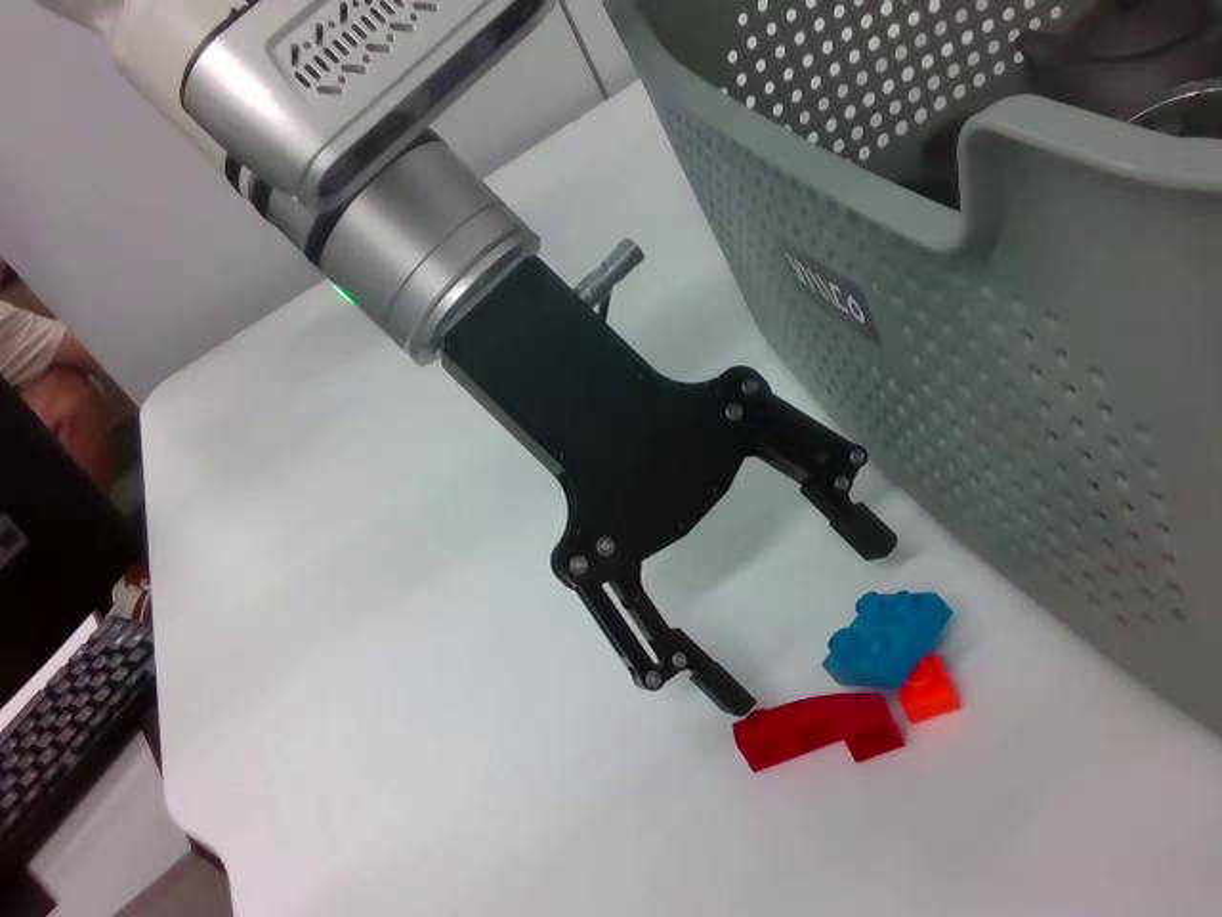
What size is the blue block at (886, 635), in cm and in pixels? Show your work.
Physical size ≈ 3.7 cm
Edges: (844, 684), (923, 594)
Size in pixels = √((923 − 844)² + (684 − 594)²) = 120 px
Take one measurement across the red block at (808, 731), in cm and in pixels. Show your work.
Physical size ≈ 4.7 cm
Edges: (736, 738), (894, 723)
Size in pixels = √((894 − 736)² + (738 − 723)²) = 159 px
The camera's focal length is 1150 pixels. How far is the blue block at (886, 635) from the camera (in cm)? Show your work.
Depth = focal length × physical size ÷ size in pixels = 1150 × 3.7 ÷ 120 = 35.5 cm
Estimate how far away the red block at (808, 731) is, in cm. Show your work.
Depth = focal length × physical size ÷ size in pixels = 1150 × 4.7 ÷ 159 = 34.0 cm
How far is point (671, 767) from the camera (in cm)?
37.2
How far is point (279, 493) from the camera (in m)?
0.597
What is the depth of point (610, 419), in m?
0.329
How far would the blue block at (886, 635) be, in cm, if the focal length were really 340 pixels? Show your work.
Depth = focal length × physical size ÷ size in pixels = 340 × 3.7 ÷ 120 = 10.5 cm
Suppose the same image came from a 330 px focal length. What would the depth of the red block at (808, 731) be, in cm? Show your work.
Depth = focal length × physical size ÷ size in pixels = 330 × 4.7 ÷ 159 = 9.8 cm
